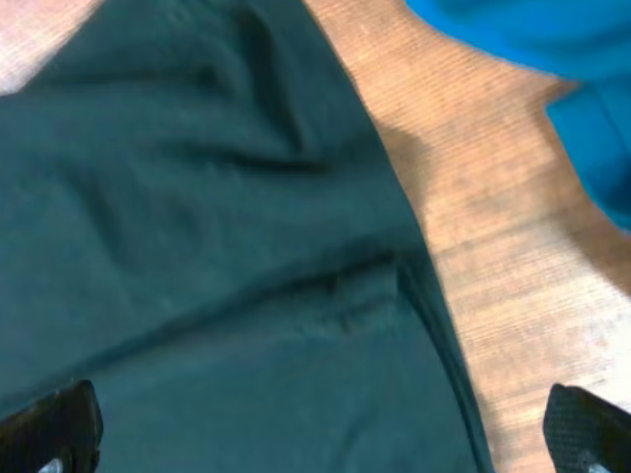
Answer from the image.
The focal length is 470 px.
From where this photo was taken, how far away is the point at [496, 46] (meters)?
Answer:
0.169 m
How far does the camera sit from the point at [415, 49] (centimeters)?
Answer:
18.7 cm
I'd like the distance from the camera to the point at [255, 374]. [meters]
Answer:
0.227 m
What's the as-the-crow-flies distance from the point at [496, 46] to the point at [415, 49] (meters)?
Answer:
0.033 m
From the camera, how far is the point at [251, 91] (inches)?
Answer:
8.0 in
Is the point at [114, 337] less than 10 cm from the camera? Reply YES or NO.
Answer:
NO
